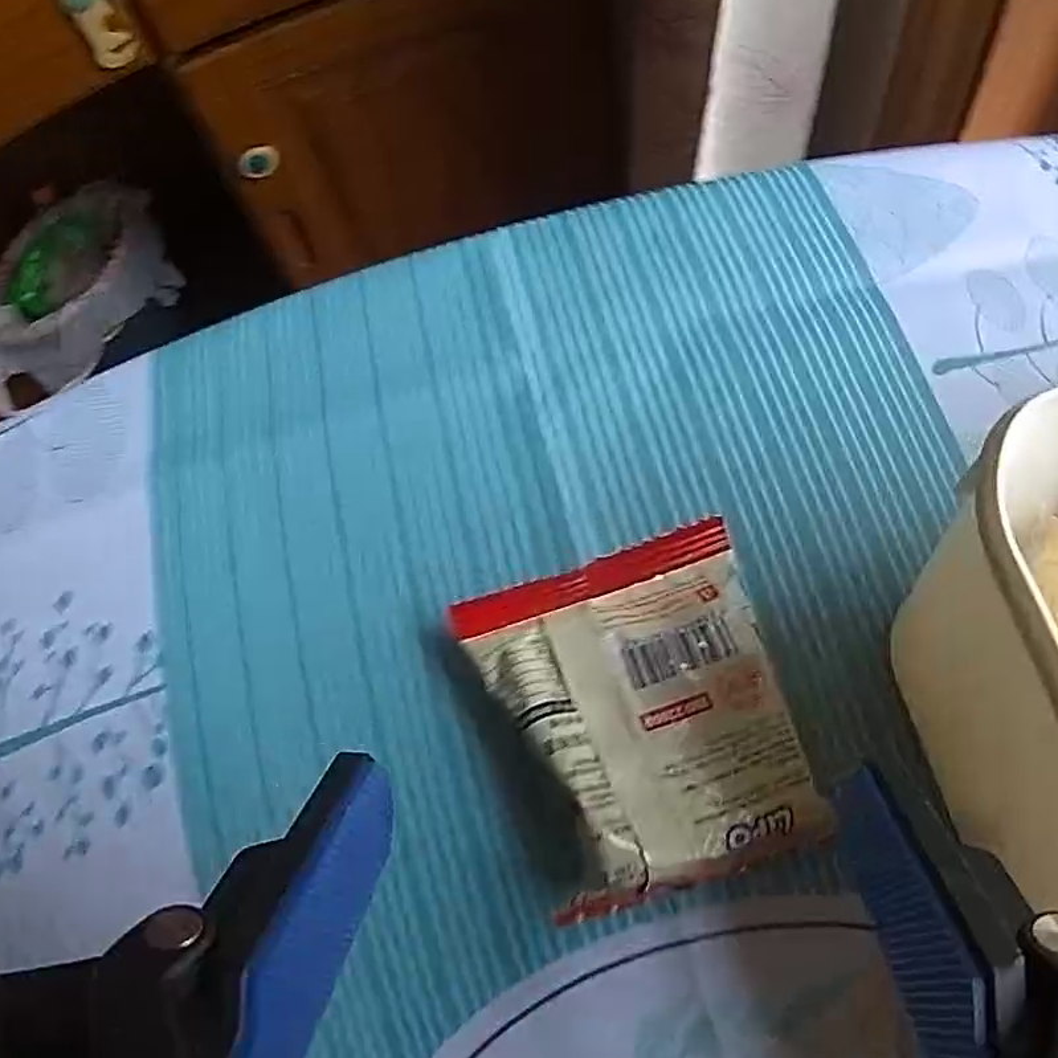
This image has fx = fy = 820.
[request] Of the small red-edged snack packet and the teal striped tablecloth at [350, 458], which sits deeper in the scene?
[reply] Farther: the teal striped tablecloth
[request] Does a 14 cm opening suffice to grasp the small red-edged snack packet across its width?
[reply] Yes.
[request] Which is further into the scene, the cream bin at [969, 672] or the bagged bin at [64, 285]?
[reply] The bagged bin lies farther out.
